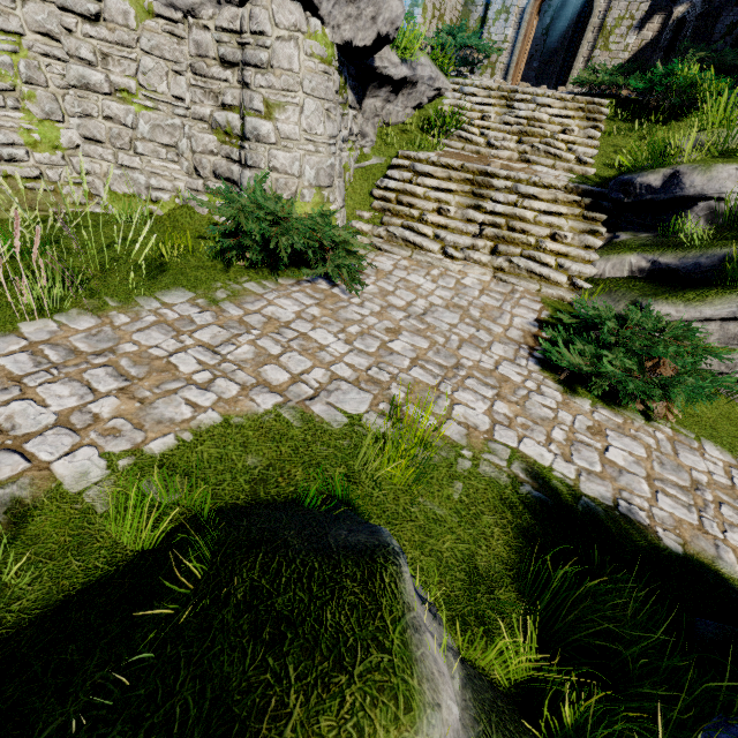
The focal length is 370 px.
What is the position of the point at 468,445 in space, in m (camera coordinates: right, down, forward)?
(0.99, 0.76, 3.65)

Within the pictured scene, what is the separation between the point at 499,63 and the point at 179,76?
12169 millimetres

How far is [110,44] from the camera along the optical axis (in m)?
6.10

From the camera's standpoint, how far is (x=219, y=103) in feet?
20.9

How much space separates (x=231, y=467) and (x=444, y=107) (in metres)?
11.7

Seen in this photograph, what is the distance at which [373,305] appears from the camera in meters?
5.70

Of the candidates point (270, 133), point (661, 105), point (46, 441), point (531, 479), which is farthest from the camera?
point (661, 105)

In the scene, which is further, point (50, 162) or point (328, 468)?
point (50, 162)

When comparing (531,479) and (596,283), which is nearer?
(531,479)

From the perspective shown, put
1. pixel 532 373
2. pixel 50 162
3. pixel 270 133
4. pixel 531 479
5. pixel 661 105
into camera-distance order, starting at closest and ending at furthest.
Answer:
pixel 531 479, pixel 532 373, pixel 270 133, pixel 50 162, pixel 661 105

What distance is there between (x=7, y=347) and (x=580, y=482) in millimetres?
5529

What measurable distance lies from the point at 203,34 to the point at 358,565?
809cm

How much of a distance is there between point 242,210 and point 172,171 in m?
2.94

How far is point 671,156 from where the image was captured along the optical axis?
659cm

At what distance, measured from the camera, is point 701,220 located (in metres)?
6.32

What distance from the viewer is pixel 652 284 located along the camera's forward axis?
6219 millimetres

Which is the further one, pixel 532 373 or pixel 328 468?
pixel 532 373

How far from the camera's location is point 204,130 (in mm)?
6617

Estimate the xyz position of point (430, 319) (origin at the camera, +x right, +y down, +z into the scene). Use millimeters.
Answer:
(953, -757, 5699)

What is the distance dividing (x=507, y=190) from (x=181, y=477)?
8448 mm

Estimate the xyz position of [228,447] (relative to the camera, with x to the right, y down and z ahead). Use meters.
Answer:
(-1.17, 0.66, 3.09)

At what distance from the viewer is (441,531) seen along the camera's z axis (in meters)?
2.81

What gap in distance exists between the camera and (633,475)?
12.5 ft
